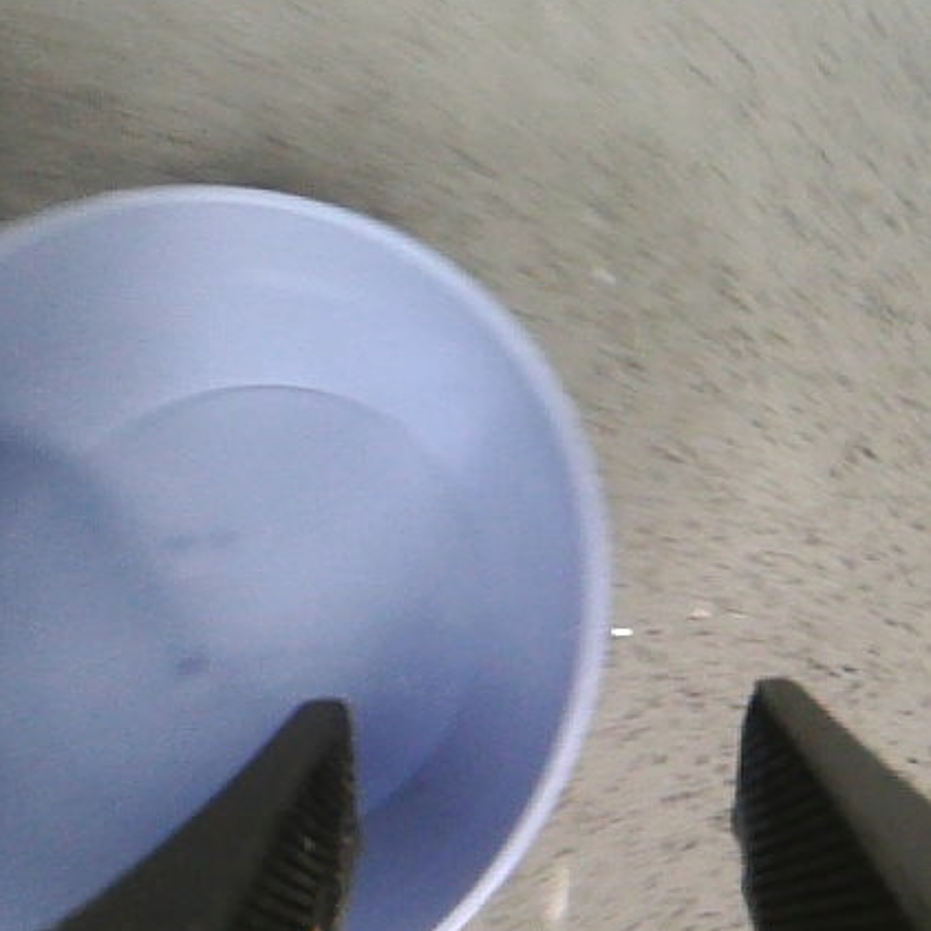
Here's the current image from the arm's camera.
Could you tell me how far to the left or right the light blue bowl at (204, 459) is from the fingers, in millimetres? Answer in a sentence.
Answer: To line the gripper up with the light blue bowl at (204, 459), it needs to move 81 millimetres to the left.
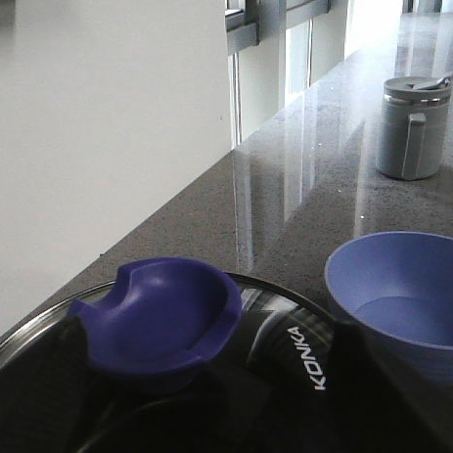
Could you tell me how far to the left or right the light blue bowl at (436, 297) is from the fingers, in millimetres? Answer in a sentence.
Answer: To line the gripper up with the light blue bowl at (436, 297), it needs to move 204 millimetres to the right.
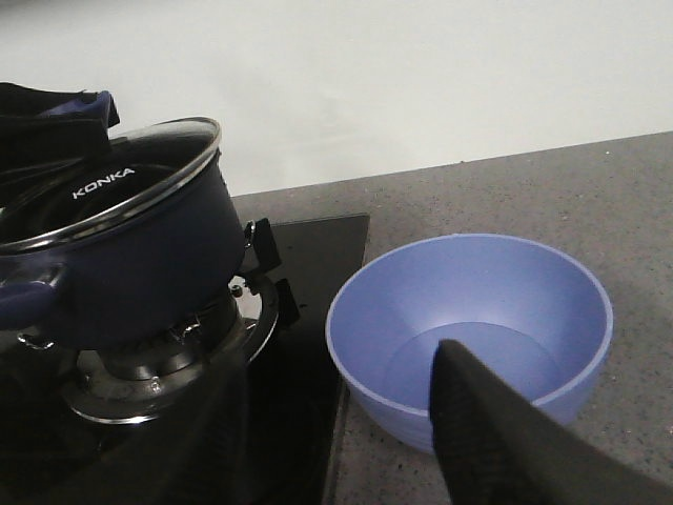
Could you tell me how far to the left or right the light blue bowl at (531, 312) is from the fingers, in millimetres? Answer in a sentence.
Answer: To line the gripper up with the light blue bowl at (531, 312), it needs to move 125 millimetres to the right.
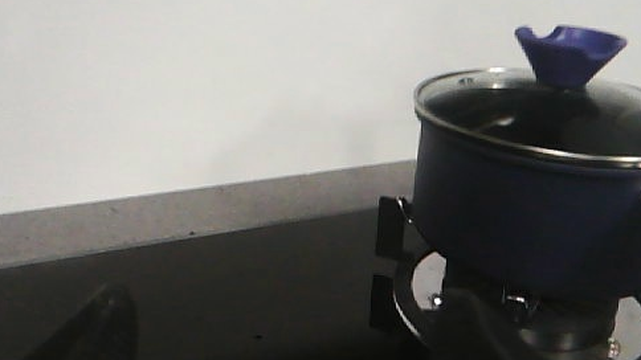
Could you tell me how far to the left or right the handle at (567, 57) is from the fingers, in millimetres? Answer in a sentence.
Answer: To line the gripper up with the handle at (567, 57), it needs to move 156 millimetres to the right.
